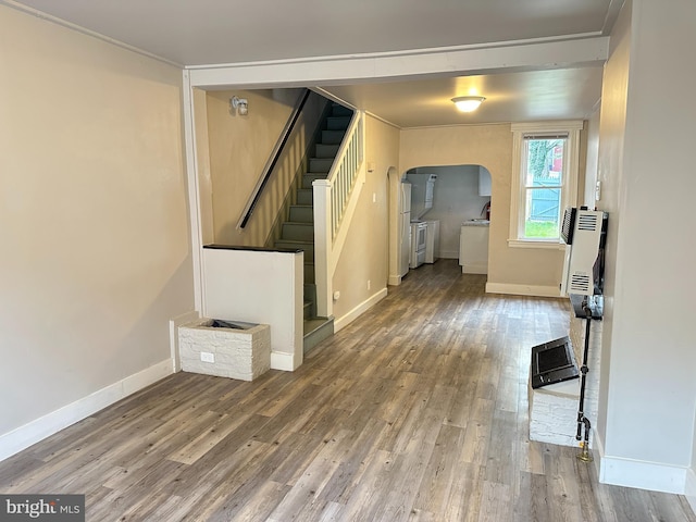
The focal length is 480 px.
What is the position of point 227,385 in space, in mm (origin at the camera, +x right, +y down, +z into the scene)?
(-894, 926, 3543)

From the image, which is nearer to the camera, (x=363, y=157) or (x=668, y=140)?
(x=668, y=140)

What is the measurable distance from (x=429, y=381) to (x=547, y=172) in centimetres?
420

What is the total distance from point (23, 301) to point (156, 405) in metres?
1.07

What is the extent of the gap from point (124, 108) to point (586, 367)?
324 centimetres

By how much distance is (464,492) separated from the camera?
2.29 metres

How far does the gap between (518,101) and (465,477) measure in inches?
157

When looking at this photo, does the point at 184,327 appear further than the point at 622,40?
Yes

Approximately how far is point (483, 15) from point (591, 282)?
1526 millimetres

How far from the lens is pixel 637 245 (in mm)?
2158

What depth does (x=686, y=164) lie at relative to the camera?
2.07 meters

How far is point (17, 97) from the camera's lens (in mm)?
2508

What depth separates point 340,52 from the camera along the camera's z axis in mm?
3191

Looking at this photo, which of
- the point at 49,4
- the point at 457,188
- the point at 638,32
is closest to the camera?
the point at 638,32

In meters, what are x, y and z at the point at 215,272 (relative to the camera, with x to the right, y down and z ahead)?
(-1.10, 0.09, 3.96)

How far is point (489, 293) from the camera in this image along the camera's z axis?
6.92m

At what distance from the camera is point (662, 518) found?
2.09m

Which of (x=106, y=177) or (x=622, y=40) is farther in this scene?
(x=106, y=177)

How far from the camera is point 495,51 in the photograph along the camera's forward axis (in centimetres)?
299

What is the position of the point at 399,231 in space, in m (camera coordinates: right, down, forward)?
(0.80, -0.47, 7.42)

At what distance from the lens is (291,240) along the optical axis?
5.34 meters

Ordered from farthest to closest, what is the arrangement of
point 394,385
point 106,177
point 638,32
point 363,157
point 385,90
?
point 363,157 > point 385,90 > point 394,385 > point 106,177 > point 638,32

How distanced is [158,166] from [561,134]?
5.23 m
